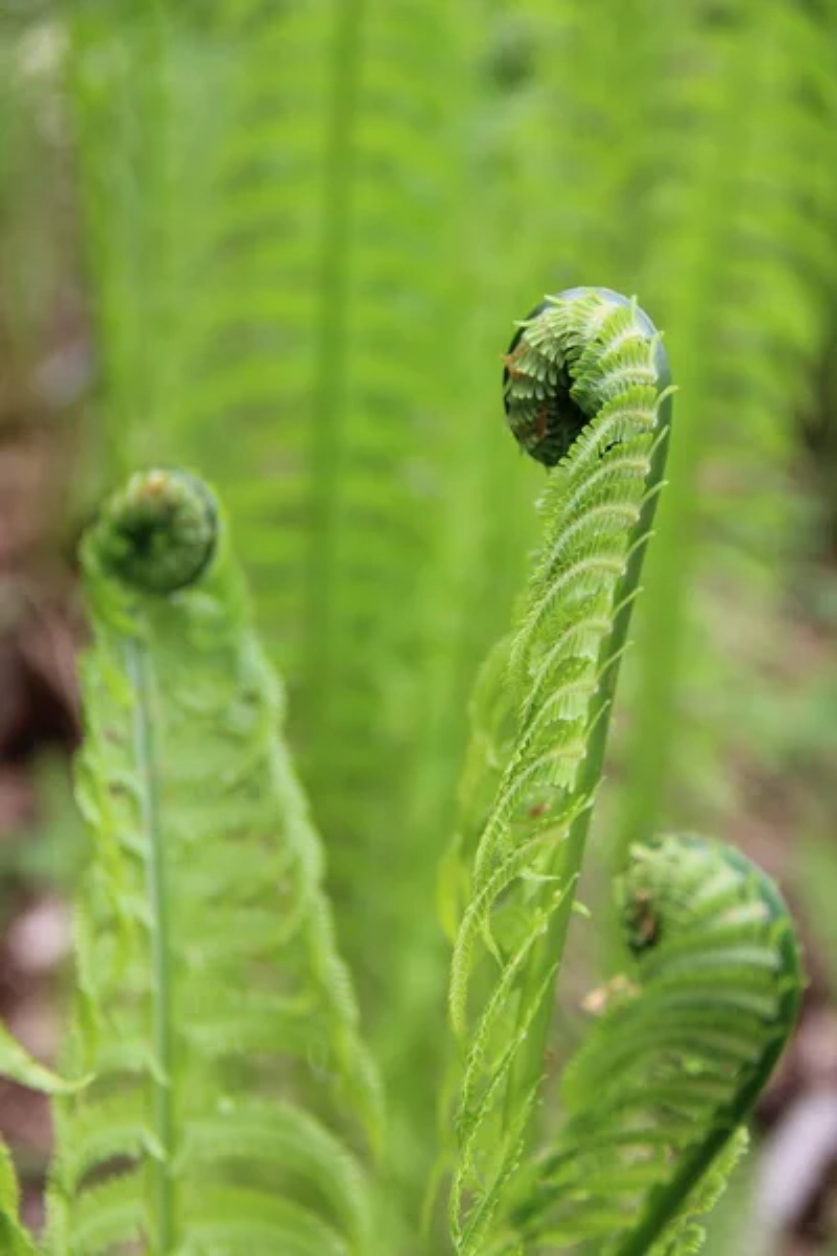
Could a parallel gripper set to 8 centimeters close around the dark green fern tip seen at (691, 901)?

yes

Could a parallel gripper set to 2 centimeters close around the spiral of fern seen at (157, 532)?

no

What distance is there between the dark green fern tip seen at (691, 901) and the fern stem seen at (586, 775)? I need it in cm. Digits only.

7.2

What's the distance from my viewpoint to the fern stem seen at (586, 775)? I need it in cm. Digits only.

47.3

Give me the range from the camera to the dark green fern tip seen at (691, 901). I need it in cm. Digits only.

53.0

